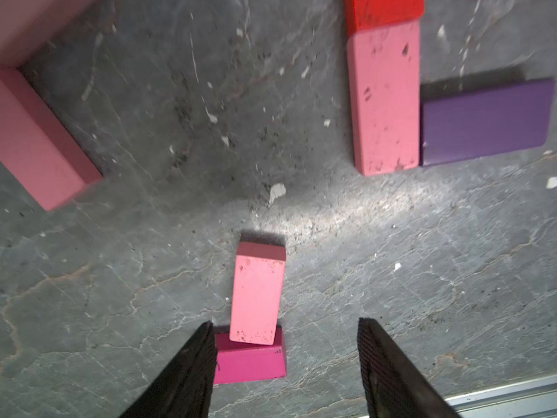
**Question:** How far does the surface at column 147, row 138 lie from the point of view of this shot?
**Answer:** 13.4 cm

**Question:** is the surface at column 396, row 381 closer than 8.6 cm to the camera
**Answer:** yes

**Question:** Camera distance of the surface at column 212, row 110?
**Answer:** 12.8 cm

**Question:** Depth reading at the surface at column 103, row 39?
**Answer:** 11.8 cm

